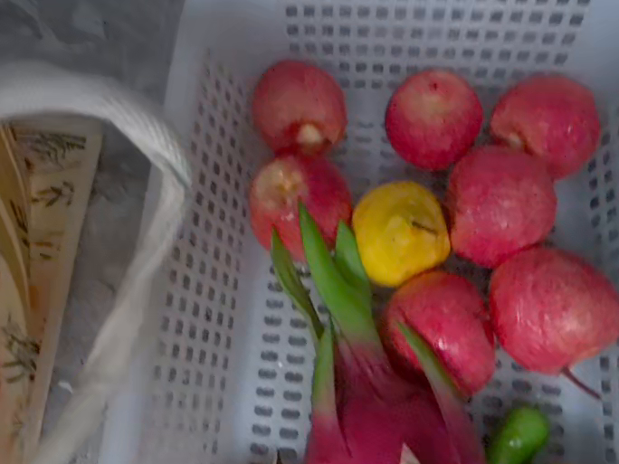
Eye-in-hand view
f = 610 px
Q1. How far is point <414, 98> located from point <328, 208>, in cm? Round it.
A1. approximately 8 cm

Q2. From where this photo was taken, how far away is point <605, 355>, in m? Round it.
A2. approximately 0.34 m

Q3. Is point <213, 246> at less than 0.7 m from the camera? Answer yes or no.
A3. yes

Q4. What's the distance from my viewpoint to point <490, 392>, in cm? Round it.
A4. approximately 35 cm

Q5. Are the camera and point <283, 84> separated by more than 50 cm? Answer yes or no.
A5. no

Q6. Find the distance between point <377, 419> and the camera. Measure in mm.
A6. approximately 275 mm

